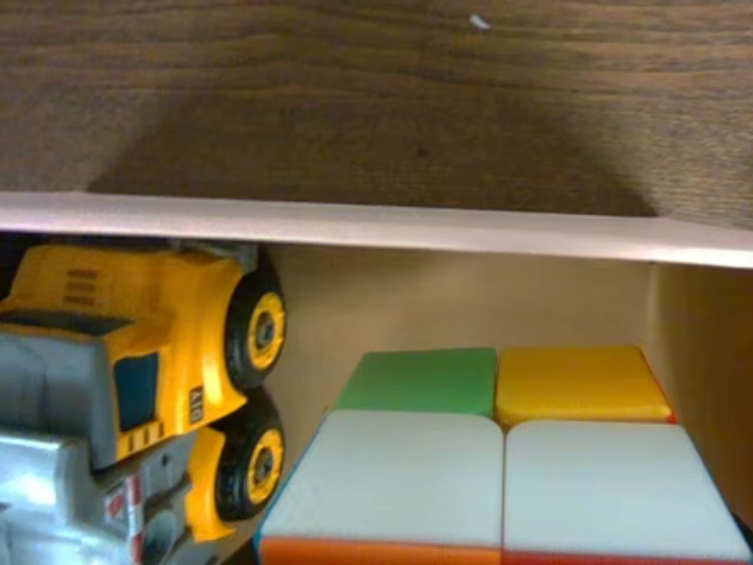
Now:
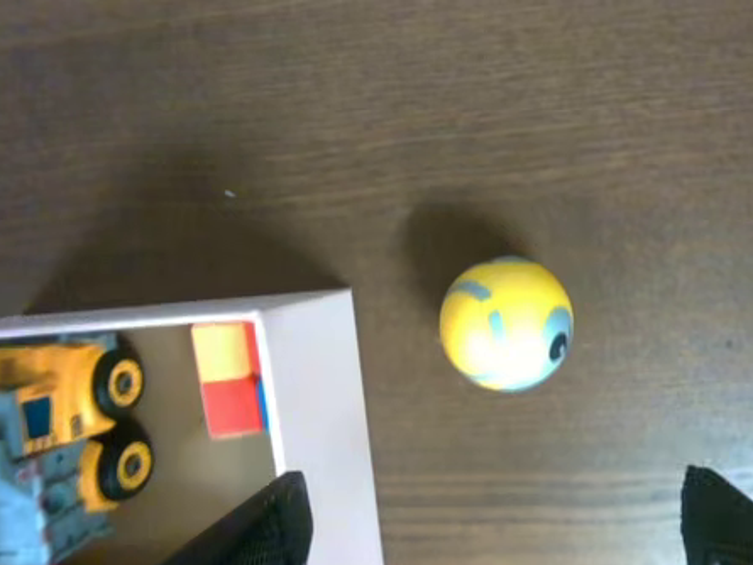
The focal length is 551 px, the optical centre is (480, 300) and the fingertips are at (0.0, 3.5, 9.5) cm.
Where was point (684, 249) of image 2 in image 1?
out of view
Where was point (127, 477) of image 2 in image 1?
[255, 486]
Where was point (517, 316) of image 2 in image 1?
out of view
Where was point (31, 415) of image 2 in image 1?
[126, 385]
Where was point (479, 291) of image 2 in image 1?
out of view
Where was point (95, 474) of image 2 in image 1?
[214, 484]
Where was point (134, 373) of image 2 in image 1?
[277, 314]
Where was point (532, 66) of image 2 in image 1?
out of view
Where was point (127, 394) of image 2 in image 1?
[266, 352]
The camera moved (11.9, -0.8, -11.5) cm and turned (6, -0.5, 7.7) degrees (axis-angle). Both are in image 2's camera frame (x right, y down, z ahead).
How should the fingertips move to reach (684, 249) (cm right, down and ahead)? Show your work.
In image 1: out of view, so can't triangulate
Depth by eye ≈ 26.6 cm
Right of the camera = (x - centre x) × depth / focal length = (684 - 480) × 26.6 / 551 = 9.8 cm
Down from the camera = (y - centre y) × depth / focal length = (249 - 300) × 26.6 / 551 = -2.5 cm
From the fingertips = (right, down, depth) - fingertips = (9.8, -2.5, 26.6) - (0.0, 3.5, 9.5) = (9.8, -6.0, 17.1) cm
Is that point where the fingertips would close? no
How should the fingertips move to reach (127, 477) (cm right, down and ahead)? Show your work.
In image 1: (255, 486)
Lens distortion: small
Without the rotation = (255, 486) rotated by (-6, 0.5, -7.7) degrees = (283, 582)
Disparity in x = 283 - 127 = 156 px
Pixels from centre = 283 - 480 = -197 px
Depth = (focal length × move right - pixels from centre × move ahead) / disparity = (551 × 11.9 - (-197) × (-11.5)) / 156 = (6556.9 - 2265.5) / 156 = 4291.4 / 156 = 27.5 cm
Right of the camera ≈ -17.8 cm
Down from the camera ≈ 9.0 cm
From the fingertips = (right, down, depth) - fingertips = (-17.8, 9.0, 27.5) - (0.0, 3.5, 9.5) = (-17.8, 5.5, 18.0) cm
Is that point where the fingertips would close? no
